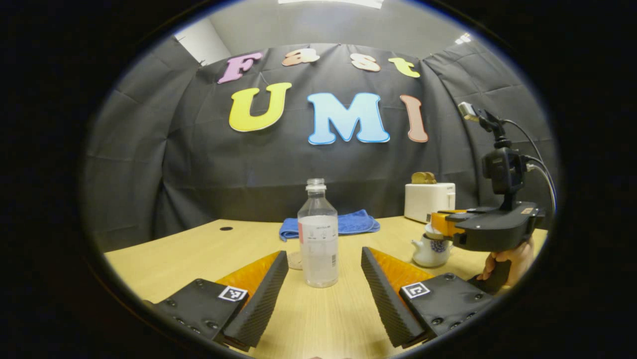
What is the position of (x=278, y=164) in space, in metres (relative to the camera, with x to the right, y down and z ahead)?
(-0.171, -0.085, 0.654)

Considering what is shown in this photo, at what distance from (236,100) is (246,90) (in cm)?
8.9

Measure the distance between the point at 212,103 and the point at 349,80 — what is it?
2.568 ft

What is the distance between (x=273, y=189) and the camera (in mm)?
651

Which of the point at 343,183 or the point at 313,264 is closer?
the point at 313,264

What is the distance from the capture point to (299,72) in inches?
26.52

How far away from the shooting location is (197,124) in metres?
0.644

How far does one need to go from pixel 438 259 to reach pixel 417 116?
79.5 centimetres

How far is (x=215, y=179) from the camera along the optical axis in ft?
2.109

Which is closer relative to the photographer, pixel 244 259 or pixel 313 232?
pixel 313 232

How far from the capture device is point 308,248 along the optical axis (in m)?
0.217

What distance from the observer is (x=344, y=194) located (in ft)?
2.156

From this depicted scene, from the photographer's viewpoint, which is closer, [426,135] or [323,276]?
[323,276]

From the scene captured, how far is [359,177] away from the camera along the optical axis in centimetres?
65.9

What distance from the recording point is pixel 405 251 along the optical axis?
0.309 metres

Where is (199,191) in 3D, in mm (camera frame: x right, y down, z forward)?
(-605, 50, 639)

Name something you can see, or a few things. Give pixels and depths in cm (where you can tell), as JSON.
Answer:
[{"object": "uncapped clear water bottle", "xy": [318, 234]}, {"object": "small white teapot", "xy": [431, 251], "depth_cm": 21.4}, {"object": "round coaster", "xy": [294, 260], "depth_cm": 31.9}]

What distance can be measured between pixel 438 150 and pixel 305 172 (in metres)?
0.715
